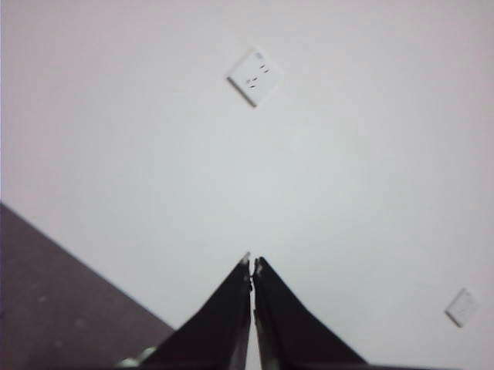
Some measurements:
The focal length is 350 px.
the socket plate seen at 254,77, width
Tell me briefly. The socket plate seen at 254,77 measures 0.095 metres across.
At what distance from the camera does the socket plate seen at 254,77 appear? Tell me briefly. The camera is separated from the socket plate seen at 254,77 by 0.778 metres.
